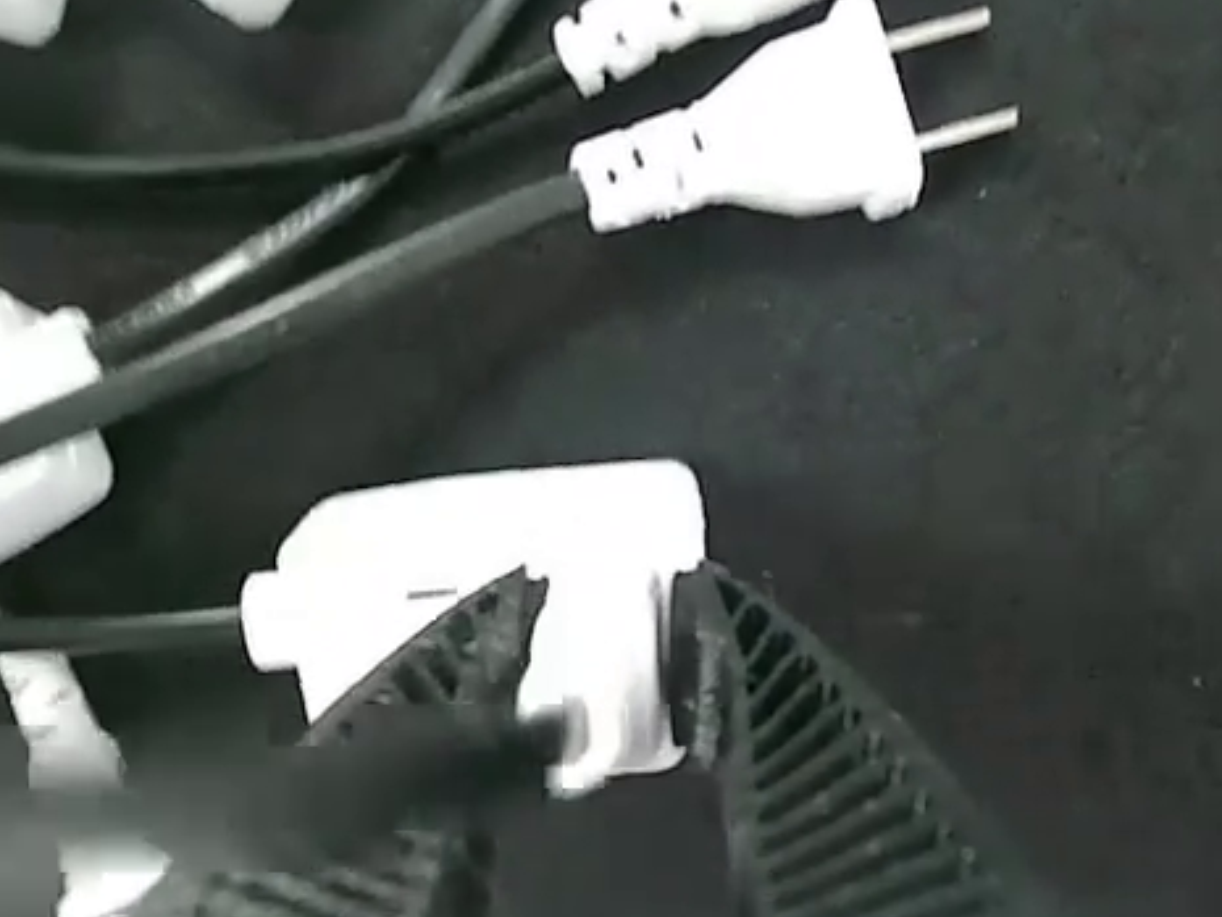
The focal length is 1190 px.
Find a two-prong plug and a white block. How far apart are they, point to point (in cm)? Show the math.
Two-prong plug: at (755, 151), depth ≈ 12.2 cm
White block: at (440, 568), depth ≈ 13.3 cm
Difference in the image plane ≈ 5.6 cm
Depth difference = 13.3 − 12.2 = 1.1 cm
Straight-line distance = √(difference in the image plane² + depth difference²) = √(5.6² + 1.1²) = 5.7 cm
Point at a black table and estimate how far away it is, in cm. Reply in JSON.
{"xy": [1215, 390], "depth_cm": 12.7}
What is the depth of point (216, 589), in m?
0.138
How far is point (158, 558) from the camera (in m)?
0.137
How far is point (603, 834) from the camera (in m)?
0.140
